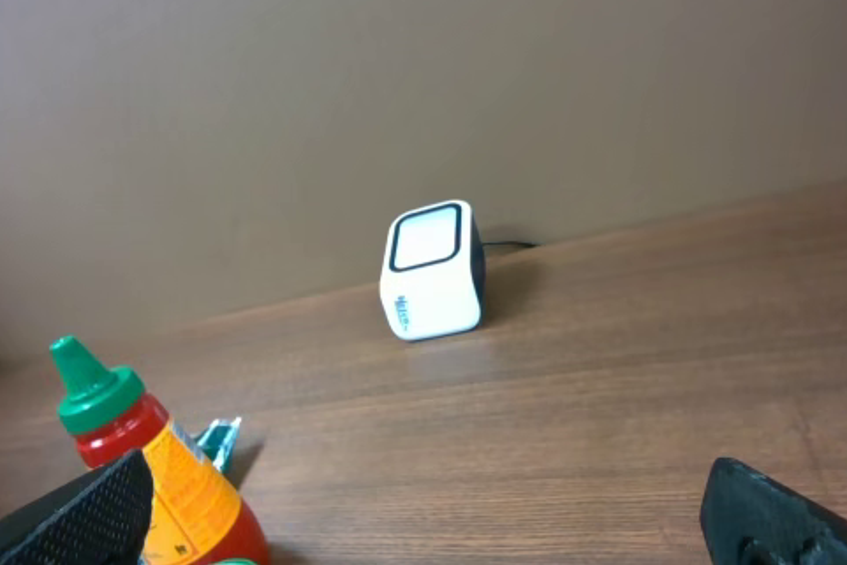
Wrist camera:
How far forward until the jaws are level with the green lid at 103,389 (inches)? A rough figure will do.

6 in

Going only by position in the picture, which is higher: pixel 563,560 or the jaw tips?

the jaw tips

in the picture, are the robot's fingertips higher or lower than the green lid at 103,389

lower

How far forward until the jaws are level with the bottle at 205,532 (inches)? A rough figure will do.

6 in

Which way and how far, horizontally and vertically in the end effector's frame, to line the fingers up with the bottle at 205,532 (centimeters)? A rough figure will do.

left: 12 cm, down: 18 cm

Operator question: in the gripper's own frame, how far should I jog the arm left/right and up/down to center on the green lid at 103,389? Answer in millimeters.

left: 164 mm, down: 100 mm

